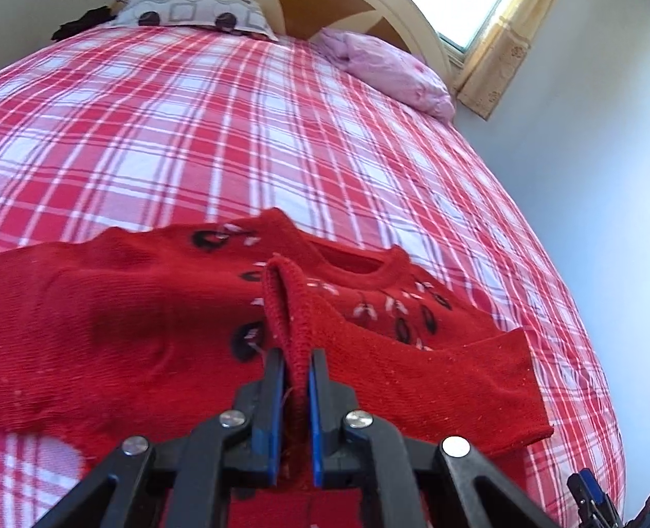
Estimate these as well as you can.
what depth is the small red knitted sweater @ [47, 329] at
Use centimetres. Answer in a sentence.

Along the camera's viewing axis, the small red knitted sweater @ [47, 329] is 13.6 centimetres out.

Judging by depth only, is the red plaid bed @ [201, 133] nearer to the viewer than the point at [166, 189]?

no

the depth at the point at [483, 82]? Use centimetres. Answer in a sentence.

Measured from the camera, the point at [483, 82] is 136.3 centimetres away.

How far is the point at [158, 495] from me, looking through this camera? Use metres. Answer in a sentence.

From the lens, the point at [158, 495] is about 0.052 metres away.

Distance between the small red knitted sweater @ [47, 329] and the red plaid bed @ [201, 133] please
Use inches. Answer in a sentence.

distance from the small red knitted sweater @ [47, 329] to the red plaid bed @ [201, 133] is roughly 11.7 inches

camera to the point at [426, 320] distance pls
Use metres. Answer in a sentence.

In this image, the depth of the point at [426, 320] is roughly 0.294 metres.

